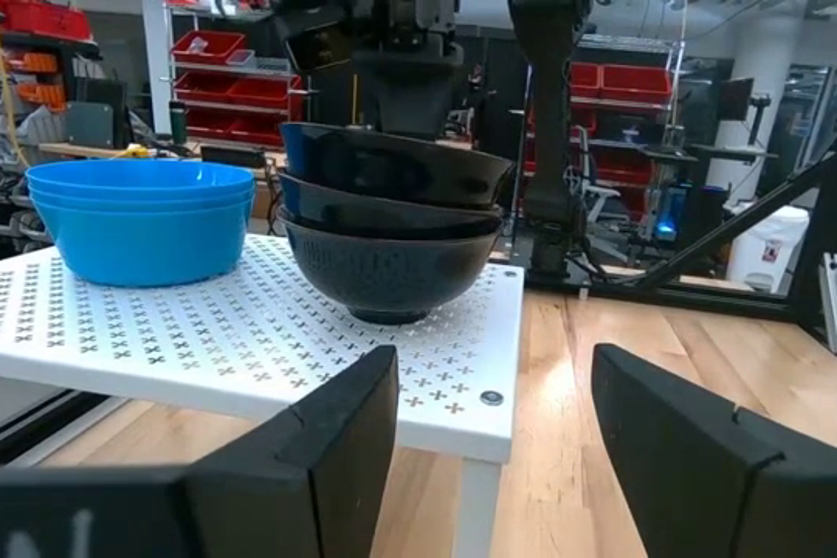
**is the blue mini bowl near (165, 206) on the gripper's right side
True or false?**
False

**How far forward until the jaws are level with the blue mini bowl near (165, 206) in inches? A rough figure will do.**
About 7 inches along the axis.

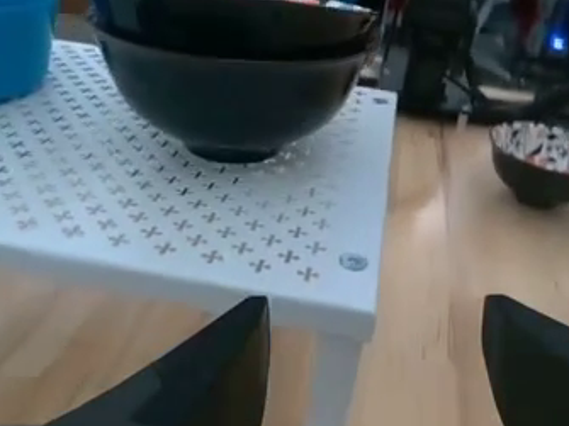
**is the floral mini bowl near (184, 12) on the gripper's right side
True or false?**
False

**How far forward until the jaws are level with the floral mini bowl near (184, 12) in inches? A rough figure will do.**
About 4 inches along the axis.

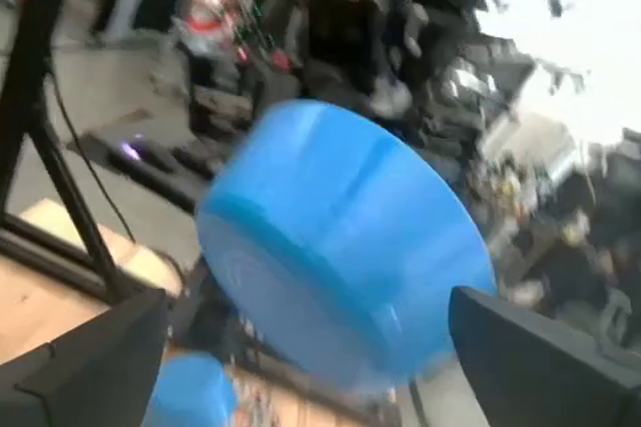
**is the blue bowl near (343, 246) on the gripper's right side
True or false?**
True

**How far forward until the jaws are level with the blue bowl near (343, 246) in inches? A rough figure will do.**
About 1 inch along the axis.

